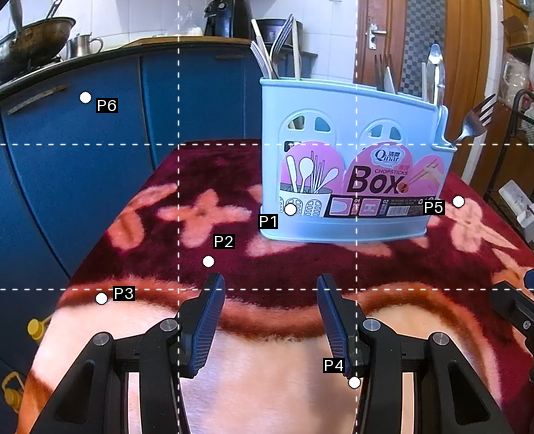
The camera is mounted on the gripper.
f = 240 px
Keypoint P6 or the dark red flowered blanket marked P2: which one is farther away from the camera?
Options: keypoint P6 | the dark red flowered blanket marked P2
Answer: keypoint P6
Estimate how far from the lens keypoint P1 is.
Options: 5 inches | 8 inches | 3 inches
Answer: 8 inches
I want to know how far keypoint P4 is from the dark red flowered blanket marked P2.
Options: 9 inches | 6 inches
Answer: 6 inches
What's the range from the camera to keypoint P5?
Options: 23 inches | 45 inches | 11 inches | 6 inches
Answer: 11 inches
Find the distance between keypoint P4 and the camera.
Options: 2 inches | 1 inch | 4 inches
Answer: 4 inches
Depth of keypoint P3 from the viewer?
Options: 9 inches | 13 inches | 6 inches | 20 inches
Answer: 6 inches
